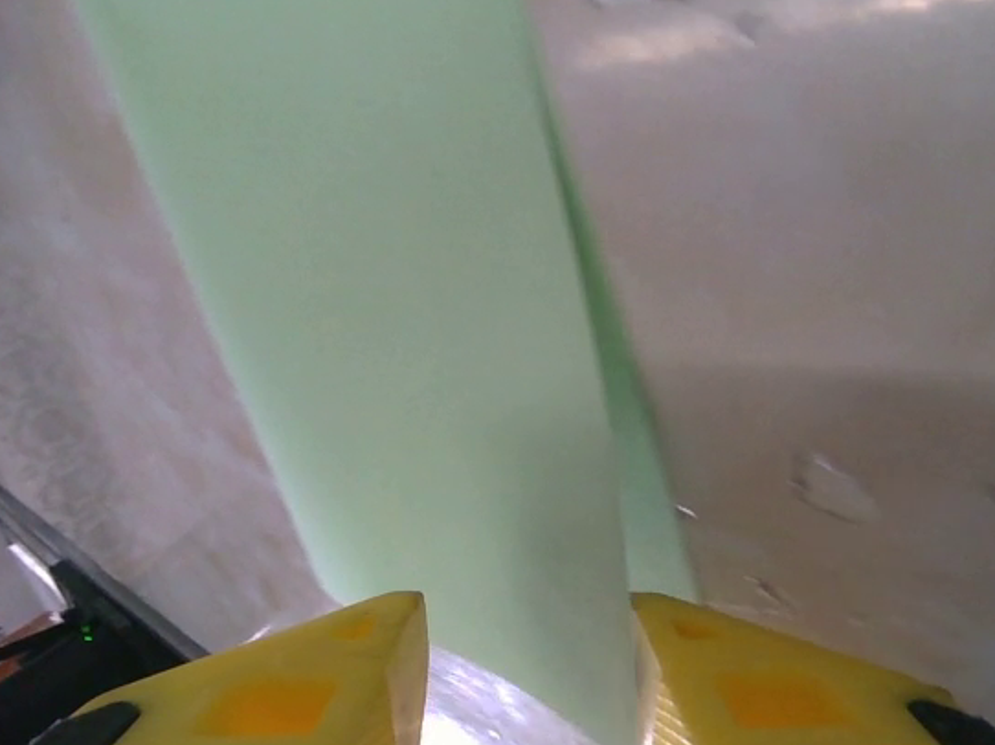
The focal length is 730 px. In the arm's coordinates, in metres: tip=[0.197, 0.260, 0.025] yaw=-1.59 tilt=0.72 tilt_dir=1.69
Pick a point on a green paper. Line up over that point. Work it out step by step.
Green paper: pixel (318, 63)
Spot straight below the gripper: (595, 558)
Error right in the picture ≈ -0.049 m
Error up in the picture ≈ 0.061 m
Picture right, in the arm's axes = (cos(yaw), sin(yaw)) = (cos(-1.59), sin(-1.59)) = (-0.019, -1.000)
Picture up, in the arm's axes = (-sin(yaw), cos(yaw)) = (1.000, -0.019)
Move = error right · picture right + error up · picture up = -0.049 · (-0.019, -1.000) + 0.061 · (1.000, -0.019) = (0.062, 0.048) m
New position = tip + move = (0.197, 0.260) + (0.062, 0.048) = (0.259, 0.308) m
Distance to move = √(0.062² + 0.048²) = 0.078 m
Lined up to begin with (within 0.02 m)? 0.078 ≥ 0.02, so no
